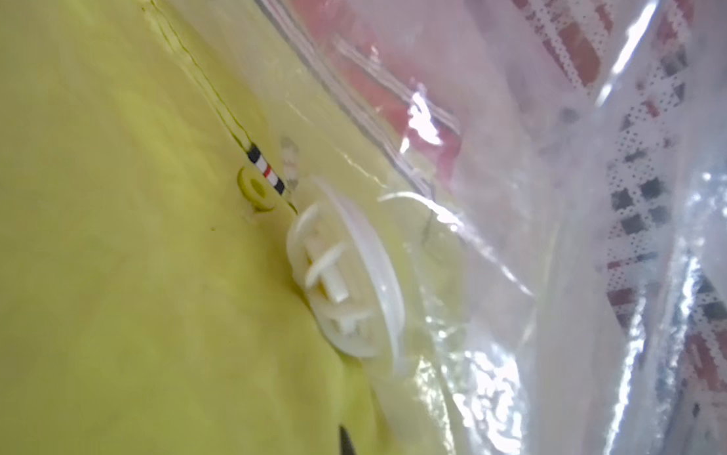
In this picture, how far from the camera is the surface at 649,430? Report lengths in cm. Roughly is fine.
52
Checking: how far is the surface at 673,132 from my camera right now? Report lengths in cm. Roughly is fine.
53
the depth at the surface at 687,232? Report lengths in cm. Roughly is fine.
55
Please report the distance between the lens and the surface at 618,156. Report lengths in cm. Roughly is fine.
56
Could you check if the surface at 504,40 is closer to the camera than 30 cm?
no
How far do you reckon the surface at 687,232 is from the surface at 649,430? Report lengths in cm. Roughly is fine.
20
